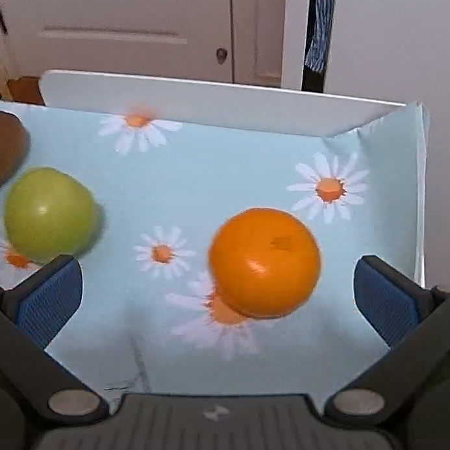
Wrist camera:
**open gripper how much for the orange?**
6.0 cm.

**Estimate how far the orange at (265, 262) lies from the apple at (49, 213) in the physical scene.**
12.0 cm.

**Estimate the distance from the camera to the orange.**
23.8 cm.

